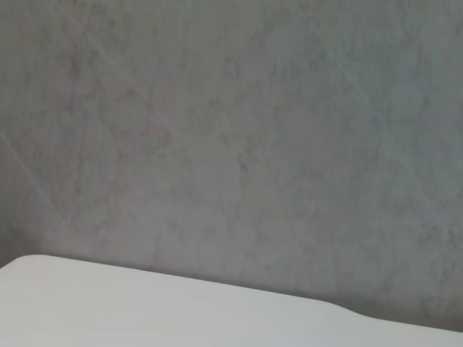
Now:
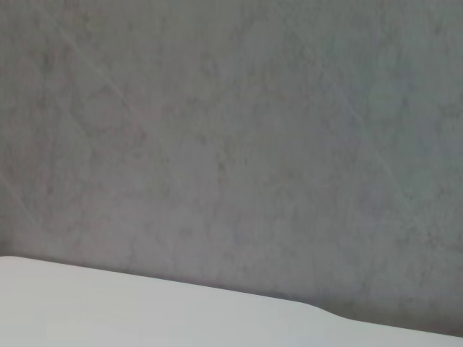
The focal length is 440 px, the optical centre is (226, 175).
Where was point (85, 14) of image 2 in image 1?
[112, 19]
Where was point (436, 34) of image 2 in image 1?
[457, 34]
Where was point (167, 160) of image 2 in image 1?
[190, 161]
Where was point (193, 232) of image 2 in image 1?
[216, 231]
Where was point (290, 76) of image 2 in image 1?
[311, 77]
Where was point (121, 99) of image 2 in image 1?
[146, 102]
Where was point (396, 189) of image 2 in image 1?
[417, 189]
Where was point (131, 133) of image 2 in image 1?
[155, 134]
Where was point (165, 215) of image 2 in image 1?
[188, 215]
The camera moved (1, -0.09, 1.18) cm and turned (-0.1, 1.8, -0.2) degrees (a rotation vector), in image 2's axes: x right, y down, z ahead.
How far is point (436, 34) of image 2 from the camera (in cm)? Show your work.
Match in image 1: (457, 34)
Lens distortion: small
With the camera's turn undone = (457, 34) rotated by (0.1, -1.8, 0.2) degrees = (440, 36)
Shift in x = 440 - 436 = 4 px, too small to triangulate
Estimated depth ≈ 50.7 cm
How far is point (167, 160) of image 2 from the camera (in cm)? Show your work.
Match in image 1: (190, 161)
Lens distortion: small
With the camera's turn undone = (190, 161) rotated by (0.1, -1.8, 0.2) degrees = (176, 160)
Shift in x = 176 - 167 = 9 px, too small to triangulate
Estimated depth ≈ 54.6 cm
